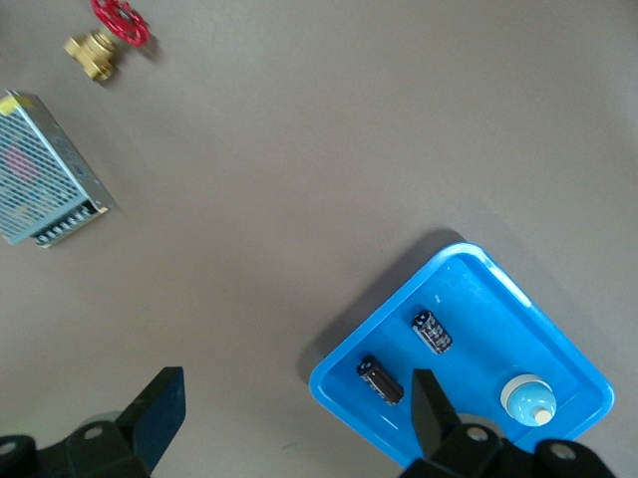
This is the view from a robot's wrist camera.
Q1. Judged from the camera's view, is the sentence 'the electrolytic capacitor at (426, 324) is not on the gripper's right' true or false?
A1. false

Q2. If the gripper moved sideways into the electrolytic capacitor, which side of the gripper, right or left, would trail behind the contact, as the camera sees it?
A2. left

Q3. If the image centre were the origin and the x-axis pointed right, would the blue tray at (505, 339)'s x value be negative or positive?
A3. positive

